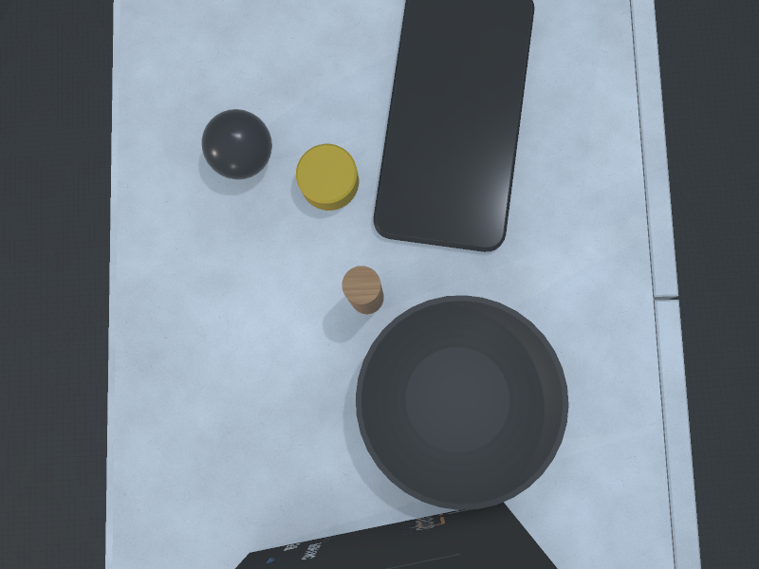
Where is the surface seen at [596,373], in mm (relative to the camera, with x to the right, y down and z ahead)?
(123, 51, 428)

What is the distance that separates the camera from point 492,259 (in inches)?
17.26

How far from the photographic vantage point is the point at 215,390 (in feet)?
1.42

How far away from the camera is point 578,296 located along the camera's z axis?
1.424ft

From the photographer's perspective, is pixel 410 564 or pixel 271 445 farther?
pixel 271 445

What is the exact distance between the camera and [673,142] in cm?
176.1

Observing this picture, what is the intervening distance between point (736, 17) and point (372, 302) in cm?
177.2

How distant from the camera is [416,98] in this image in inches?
17.47

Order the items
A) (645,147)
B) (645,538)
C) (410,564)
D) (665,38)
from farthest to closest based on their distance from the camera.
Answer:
(665,38) > (645,147) > (645,538) > (410,564)

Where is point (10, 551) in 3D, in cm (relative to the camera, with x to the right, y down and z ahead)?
(-83.0, 60.2, 169.4)

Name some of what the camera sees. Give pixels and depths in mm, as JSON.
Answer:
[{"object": "cylinder", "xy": [363, 289], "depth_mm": 381}]

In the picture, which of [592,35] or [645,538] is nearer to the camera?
[645,538]

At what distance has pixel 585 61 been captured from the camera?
452 millimetres

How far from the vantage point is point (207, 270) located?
17.45 inches

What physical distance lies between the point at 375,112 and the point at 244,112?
8.0 cm

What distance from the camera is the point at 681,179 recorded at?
175.0 cm

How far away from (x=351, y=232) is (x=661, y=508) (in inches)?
9.21

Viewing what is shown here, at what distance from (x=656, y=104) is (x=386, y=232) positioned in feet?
0.58
